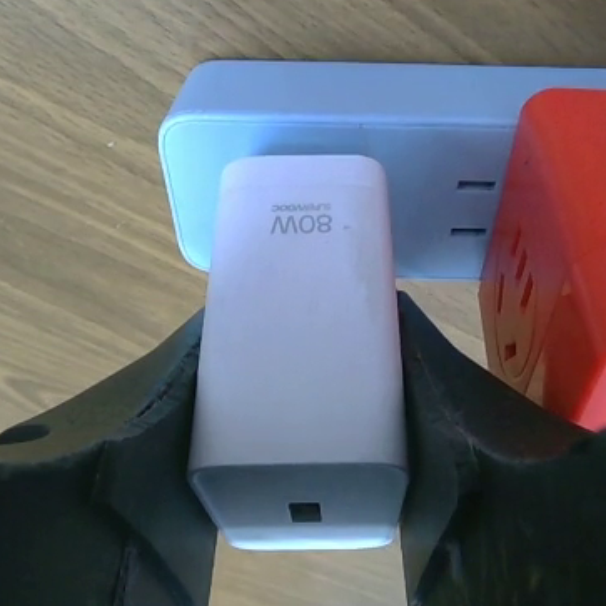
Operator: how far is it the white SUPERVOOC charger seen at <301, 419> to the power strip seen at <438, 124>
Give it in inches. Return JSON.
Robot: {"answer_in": 2.4}
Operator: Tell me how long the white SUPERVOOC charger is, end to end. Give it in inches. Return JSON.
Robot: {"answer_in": 2.7}
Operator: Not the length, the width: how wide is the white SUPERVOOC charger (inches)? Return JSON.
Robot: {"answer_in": 1.2}
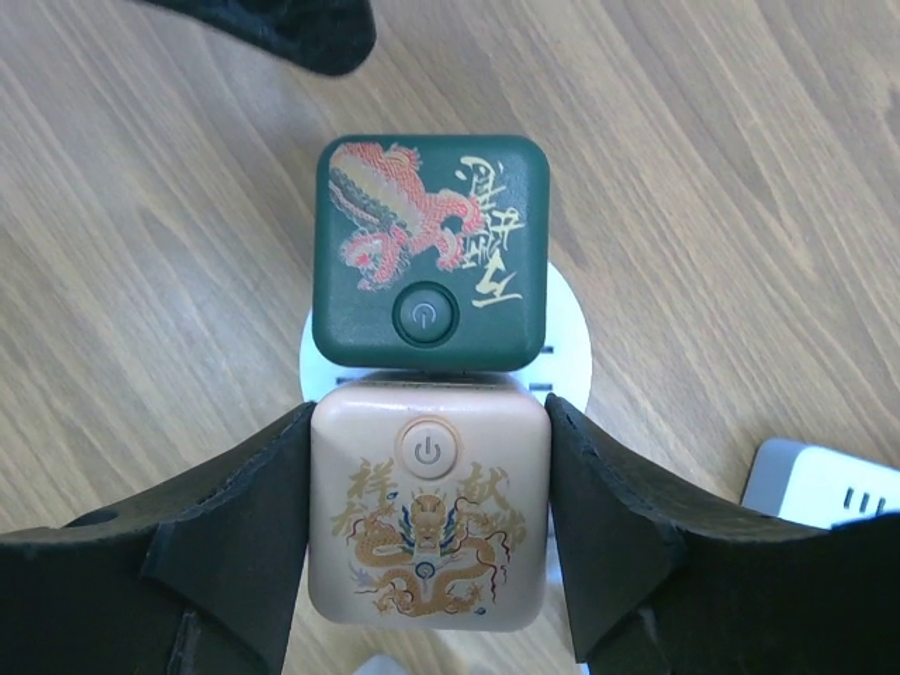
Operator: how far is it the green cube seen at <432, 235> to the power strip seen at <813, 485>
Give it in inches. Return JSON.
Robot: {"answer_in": 6.9}
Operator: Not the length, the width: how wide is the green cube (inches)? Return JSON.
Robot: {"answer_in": 2.1}
